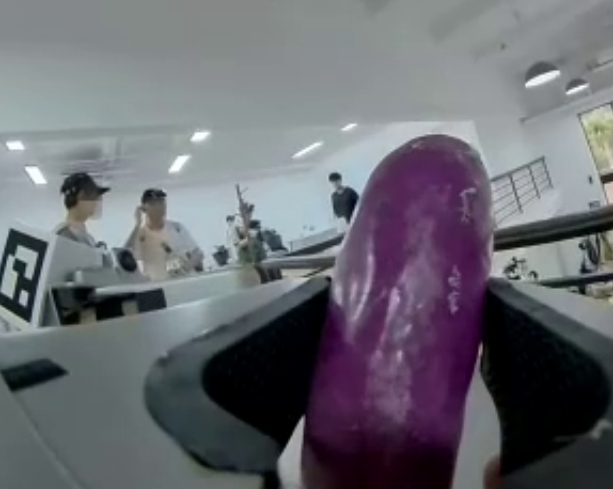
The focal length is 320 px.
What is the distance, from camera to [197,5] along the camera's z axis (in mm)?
2285

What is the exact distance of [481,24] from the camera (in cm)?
341.4

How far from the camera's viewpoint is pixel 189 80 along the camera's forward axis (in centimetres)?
235.1

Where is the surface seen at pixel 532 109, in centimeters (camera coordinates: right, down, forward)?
(480.2, -262.8, 528.6)

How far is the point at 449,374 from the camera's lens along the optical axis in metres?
0.084

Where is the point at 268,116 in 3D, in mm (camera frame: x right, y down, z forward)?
(-380, -1092, 2754)

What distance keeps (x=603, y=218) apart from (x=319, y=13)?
3.347m

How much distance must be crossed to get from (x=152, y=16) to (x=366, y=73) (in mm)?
2301

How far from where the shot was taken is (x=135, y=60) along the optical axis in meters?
2.132

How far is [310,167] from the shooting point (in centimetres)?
670.3

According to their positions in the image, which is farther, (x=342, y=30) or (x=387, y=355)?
(x=342, y=30)

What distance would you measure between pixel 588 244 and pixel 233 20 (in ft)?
24.626

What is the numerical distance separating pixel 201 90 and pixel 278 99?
2.328 ft

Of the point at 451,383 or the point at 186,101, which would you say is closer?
the point at 451,383

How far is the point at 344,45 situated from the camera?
10.181 feet

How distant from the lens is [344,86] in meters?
3.166

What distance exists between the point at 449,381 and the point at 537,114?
25.308 ft

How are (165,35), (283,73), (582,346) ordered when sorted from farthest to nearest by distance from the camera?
1. (283,73)
2. (165,35)
3. (582,346)

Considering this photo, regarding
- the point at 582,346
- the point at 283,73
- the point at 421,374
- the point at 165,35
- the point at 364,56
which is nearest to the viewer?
the point at 582,346

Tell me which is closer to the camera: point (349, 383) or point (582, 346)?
point (582, 346)

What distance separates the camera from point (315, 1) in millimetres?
2822

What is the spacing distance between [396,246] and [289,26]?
338.6 centimetres

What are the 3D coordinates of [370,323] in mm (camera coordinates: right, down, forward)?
(16, 21, 87)
